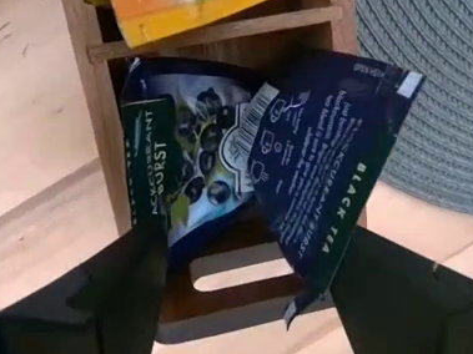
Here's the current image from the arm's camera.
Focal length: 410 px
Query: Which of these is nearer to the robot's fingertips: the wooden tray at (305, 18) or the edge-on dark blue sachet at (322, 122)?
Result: It's the edge-on dark blue sachet that's closer.
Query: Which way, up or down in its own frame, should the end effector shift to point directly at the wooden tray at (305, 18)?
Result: Move the gripper up.
